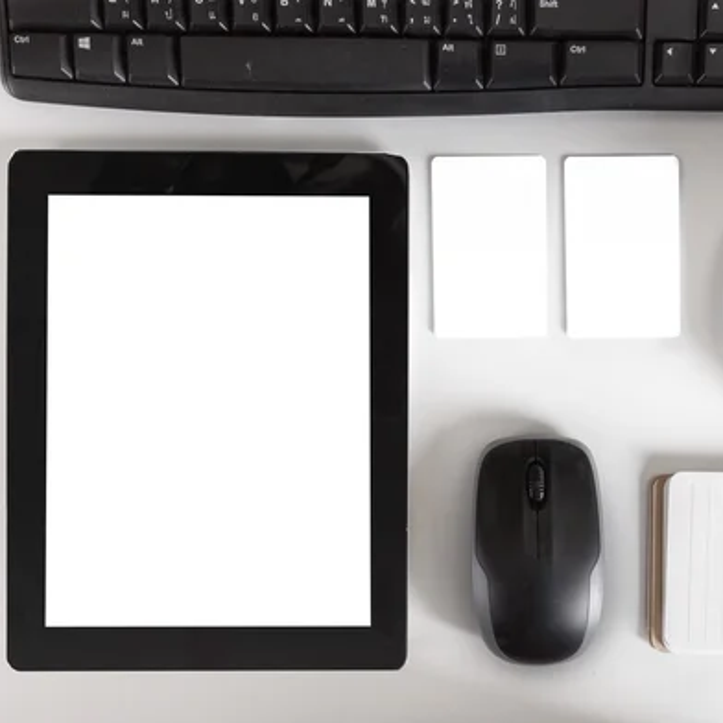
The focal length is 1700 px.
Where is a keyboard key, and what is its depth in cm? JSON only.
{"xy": [305, 63], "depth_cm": 76.5}
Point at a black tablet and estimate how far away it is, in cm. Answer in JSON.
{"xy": [207, 410], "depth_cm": 79.8}
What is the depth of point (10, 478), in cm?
79.5
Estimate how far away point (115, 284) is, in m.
0.793
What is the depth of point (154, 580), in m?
0.799
